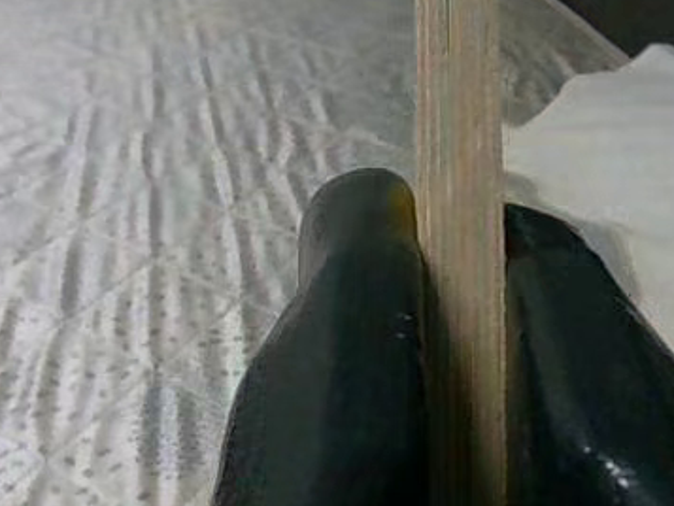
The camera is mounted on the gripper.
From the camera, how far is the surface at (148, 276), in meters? About 0.70 meters.
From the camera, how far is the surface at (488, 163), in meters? About 0.08 meters.
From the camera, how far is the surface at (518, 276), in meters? About 0.07 meters.
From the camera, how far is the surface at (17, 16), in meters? About 1.15 meters.
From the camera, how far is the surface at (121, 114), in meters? About 0.92 meters.
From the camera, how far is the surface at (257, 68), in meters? About 1.01 meters.
